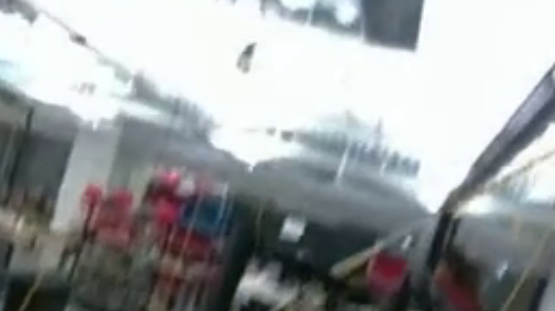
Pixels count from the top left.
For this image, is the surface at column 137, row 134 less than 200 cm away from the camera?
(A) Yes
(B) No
B
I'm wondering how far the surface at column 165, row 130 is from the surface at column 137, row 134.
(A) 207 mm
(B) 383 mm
A
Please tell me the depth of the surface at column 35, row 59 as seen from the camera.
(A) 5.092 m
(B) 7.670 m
A
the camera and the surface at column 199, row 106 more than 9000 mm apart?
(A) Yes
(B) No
B
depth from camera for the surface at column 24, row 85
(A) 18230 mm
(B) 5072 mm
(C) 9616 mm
B
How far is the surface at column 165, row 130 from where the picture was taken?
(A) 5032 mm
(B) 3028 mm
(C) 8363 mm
A
